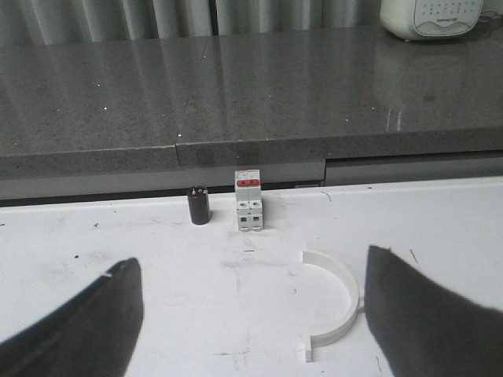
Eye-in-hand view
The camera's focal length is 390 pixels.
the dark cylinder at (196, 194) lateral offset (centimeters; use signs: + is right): -7.9
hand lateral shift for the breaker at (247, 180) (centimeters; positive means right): -0.8
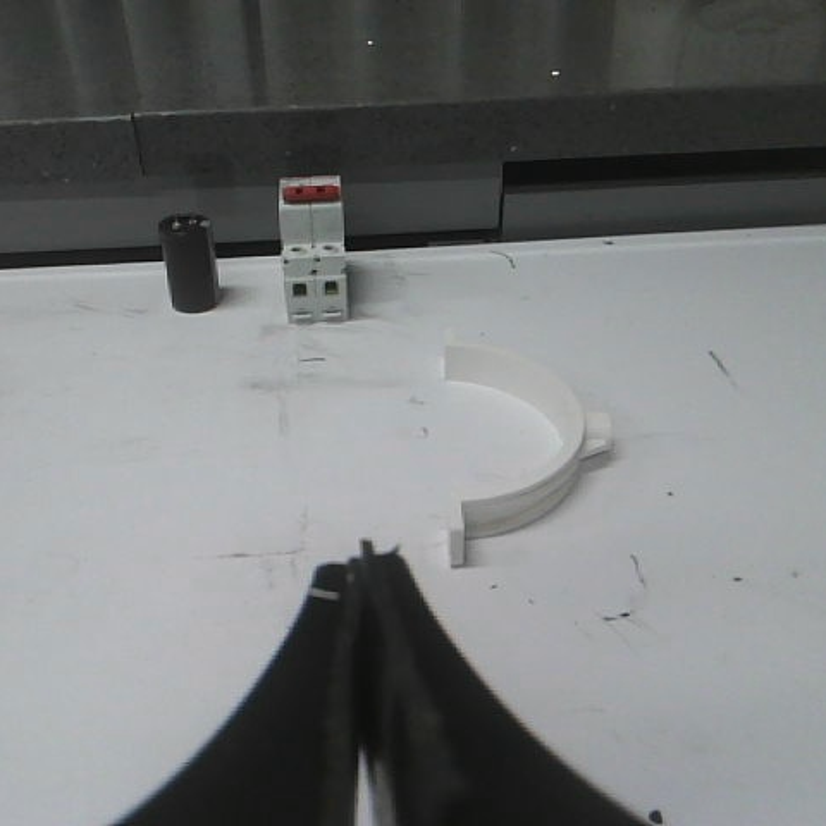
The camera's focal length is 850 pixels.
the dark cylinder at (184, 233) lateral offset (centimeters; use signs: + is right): -9.8
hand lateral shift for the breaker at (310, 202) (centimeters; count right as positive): -2.7
